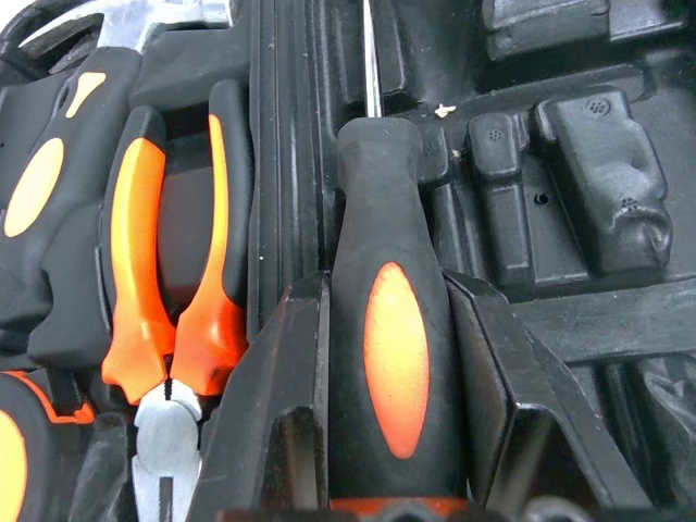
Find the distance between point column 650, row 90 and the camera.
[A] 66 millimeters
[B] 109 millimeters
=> [B] 109 millimeters
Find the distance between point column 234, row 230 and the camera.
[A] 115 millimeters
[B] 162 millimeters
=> [A] 115 millimeters
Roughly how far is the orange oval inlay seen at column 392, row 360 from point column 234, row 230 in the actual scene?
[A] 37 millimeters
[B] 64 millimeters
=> [B] 64 millimeters
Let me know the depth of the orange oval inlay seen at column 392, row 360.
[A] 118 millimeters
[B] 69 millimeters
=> [B] 69 millimeters
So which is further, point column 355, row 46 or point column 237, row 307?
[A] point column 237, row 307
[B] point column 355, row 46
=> [B] point column 355, row 46
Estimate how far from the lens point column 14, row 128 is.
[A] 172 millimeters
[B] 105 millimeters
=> [A] 172 millimeters
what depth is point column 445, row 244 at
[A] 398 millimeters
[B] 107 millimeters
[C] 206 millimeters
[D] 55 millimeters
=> [B] 107 millimeters
